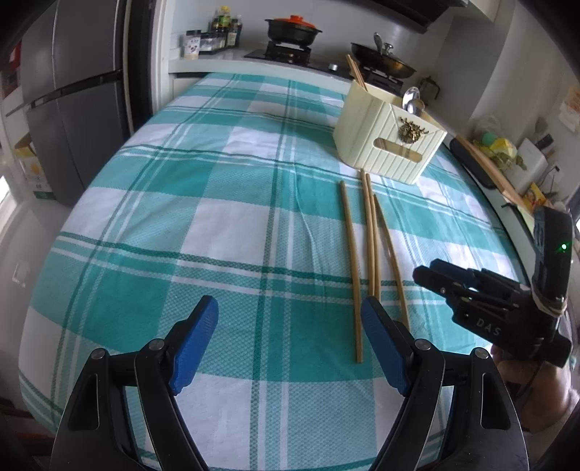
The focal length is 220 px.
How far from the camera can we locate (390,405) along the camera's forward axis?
5.46 inches

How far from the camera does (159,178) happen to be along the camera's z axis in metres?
0.239

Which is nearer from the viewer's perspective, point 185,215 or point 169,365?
point 169,365

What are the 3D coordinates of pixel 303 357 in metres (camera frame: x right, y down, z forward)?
(0.012, 0.091, 0.158)

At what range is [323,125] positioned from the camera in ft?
1.380

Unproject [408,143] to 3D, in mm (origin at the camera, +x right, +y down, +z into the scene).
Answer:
(187, -150, 289)

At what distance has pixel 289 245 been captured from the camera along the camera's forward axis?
0.724 ft

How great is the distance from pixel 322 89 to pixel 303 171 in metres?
0.502

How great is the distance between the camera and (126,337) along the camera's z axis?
0.130m

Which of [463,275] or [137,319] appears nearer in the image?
[137,319]

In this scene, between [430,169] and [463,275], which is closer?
[463,275]

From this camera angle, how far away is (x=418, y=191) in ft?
1.171

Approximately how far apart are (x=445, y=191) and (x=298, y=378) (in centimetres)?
46.9

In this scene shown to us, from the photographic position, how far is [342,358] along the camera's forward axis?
0.162 m

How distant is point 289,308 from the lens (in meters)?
0.181

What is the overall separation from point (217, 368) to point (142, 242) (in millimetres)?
136

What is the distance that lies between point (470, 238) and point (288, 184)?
1.156ft
